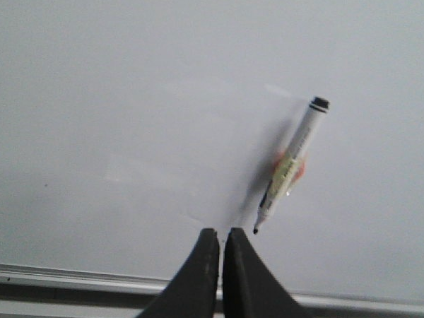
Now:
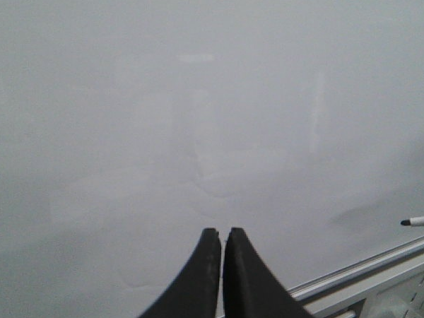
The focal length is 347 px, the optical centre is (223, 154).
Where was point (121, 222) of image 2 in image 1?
[208, 155]
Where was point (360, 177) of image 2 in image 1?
[394, 215]
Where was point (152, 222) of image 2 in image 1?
[226, 167]
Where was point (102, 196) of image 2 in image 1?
[206, 127]
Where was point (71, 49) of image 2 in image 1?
[243, 13]
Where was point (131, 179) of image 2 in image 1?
[230, 125]
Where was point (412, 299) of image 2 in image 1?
out of view
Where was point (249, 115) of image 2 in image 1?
[331, 115]
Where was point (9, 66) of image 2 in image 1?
[203, 8]
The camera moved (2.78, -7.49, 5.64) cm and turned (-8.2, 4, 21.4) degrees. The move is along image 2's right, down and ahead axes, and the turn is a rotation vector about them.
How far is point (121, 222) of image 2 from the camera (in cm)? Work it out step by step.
Match in image 1: (208, 155)
Lens distortion: small
With the camera's turn undone = (208, 155) rotated by (8.2, -4, -21.4) degrees = (176, 116)
Parallax in y = 116 − 222 = -106 px
Pixels from centre = 116 − 154 = -38 px
Depth = (focal length × move down − pixels from centre × move ahead) / parallax = (347 × (-7.49) − (-38) × 5.64) / (-106) = (-2599.03 − (-214.32)) / (-106) = -2384.71 / (-106) = 22.5 cm
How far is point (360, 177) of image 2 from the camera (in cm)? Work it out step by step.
Match in image 1: (394, 215)
Lens distortion: small
With the camera's turn undone = (394, 215) rotated by (8.2, -4, -21.4) degrees = (366, 105)
Parallax in y = 105 − 177 = -72 px
Pixels from centre = 105 − 154 = -49 px
Depth = (focal length × move down − pixels from centre × move ahead) / parallax = (347 × (-7.49) − (-49) × 5.64) / (-72) = (-2599.03 − (-276.36)) / (-72) = -2322.67 / (-72) = 32.3 cm
